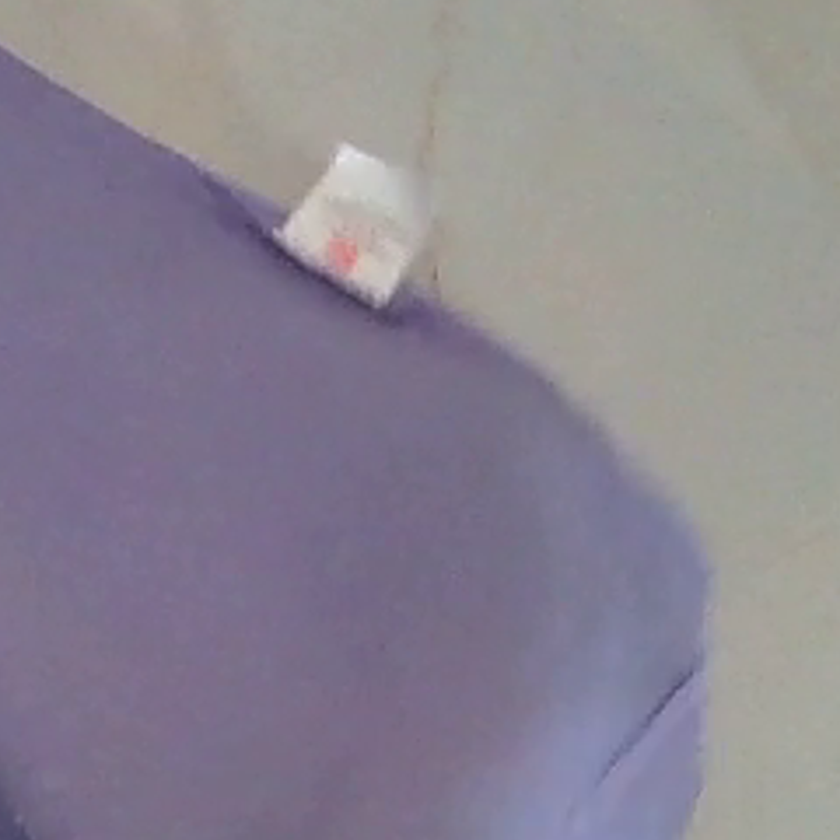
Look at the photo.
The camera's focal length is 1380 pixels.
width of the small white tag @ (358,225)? About 3.1 cm, judging by the image.
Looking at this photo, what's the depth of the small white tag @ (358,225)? 34.2 cm from the camera.
